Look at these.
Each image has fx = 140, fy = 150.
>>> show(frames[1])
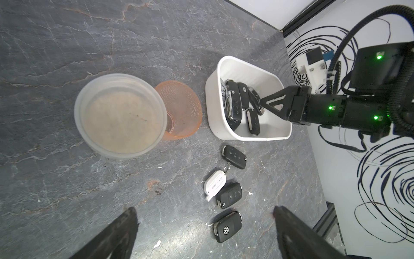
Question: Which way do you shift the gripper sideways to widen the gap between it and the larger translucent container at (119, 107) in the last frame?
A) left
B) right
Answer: B) right

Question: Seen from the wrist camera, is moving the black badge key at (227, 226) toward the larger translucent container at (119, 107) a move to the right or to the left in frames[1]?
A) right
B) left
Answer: B) left

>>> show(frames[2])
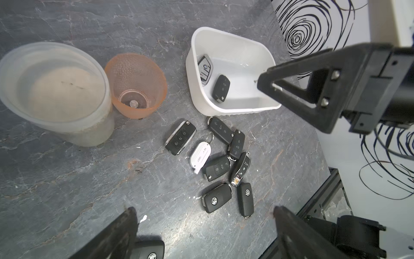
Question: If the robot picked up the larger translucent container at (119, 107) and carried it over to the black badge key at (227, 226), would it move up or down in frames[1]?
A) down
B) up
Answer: A) down

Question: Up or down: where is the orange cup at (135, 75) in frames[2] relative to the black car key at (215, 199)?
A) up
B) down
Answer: A) up

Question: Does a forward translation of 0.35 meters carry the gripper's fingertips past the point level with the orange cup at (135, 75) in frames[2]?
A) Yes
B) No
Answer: A) Yes

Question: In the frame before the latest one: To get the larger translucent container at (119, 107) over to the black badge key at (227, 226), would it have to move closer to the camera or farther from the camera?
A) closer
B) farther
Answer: B) farther

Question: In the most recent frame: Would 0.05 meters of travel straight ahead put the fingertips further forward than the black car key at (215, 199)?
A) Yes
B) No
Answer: B) No

